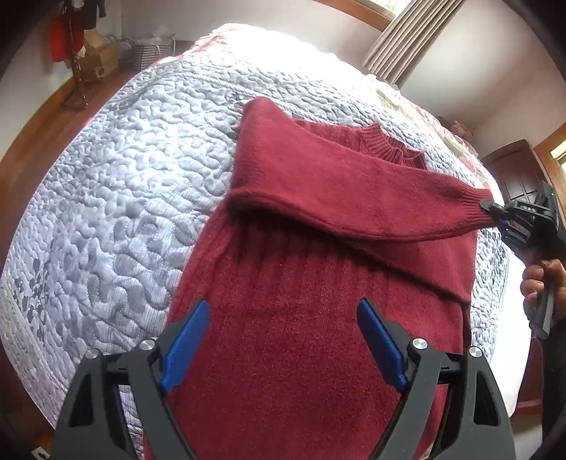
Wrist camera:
Estimate the camera's range to the spot at (341, 155). Answer in a sentence.
Relative to the camera, the spot at (341, 155) sits at a depth of 27.1 centimeters.
Estimate the camera's range to the spot at (177, 139). Answer in a sentence.
Relative to the camera, the spot at (177, 139) sits at a depth of 23.6 centimeters.
Estimate the camera's range to the spot at (190, 193). Answer in a sentence.
Relative to the camera, the spot at (190, 193) sits at a depth of 21.2 centimeters.
Estimate the camera's range to the spot at (332, 265). Answer in a sentence.
Relative to the camera, the spot at (332, 265) sits at a depth of 23.7 centimeters.
